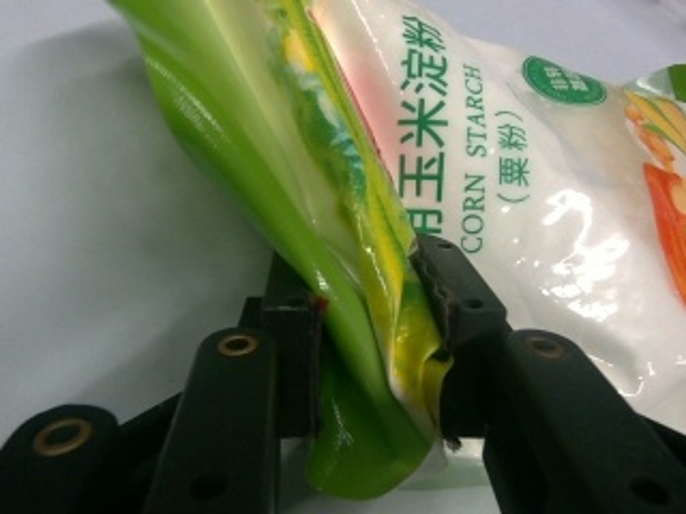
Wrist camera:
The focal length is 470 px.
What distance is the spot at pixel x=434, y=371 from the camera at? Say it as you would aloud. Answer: seventy-nine millimetres
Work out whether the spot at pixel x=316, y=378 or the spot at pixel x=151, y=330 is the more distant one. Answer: the spot at pixel x=151, y=330
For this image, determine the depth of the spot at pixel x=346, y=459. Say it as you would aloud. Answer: eighty-four millimetres
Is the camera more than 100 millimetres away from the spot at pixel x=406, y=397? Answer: no
